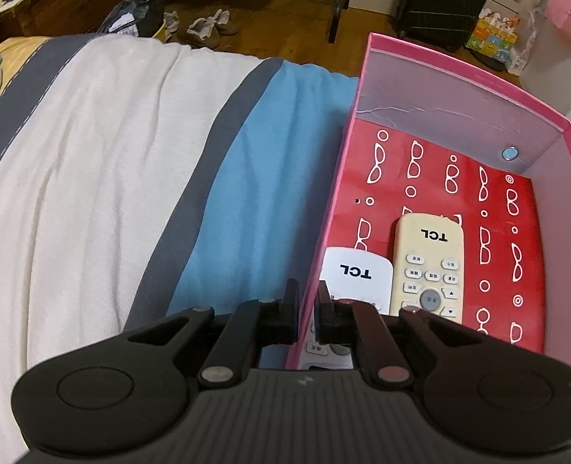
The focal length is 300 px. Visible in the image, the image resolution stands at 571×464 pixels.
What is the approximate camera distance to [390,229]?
0.706ft

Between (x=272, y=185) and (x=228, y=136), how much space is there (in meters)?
0.07

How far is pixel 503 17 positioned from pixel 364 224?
1.61 meters

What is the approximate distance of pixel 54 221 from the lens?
219 millimetres

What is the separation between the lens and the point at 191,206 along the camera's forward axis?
232mm

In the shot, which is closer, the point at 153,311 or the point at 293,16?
the point at 153,311

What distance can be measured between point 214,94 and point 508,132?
292mm

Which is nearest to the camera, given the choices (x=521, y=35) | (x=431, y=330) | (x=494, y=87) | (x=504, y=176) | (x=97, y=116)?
(x=431, y=330)

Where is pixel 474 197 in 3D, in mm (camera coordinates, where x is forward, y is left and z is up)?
(222, -163, 28)

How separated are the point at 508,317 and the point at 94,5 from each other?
105.9cm

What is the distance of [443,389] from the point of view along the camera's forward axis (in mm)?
51

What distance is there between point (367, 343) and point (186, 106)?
0.933ft

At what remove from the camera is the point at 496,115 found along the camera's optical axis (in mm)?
195

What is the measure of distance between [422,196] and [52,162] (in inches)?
14.25

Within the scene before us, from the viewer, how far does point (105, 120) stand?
26.4cm

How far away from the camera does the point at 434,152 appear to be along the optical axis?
0.24 m

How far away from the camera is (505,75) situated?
1.08 meters

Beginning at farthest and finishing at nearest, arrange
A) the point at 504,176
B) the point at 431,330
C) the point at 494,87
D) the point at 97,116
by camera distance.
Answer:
the point at 97,116, the point at 504,176, the point at 494,87, the point at 431,330

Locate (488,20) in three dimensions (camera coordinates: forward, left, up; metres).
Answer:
(0.919, -0.966, 1.010)

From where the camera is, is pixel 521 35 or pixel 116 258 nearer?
pixel 116 258

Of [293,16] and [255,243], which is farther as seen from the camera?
[293,16]

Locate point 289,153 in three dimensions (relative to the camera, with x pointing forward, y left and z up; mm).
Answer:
(257, -3, 69)

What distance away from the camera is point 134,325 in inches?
7.56
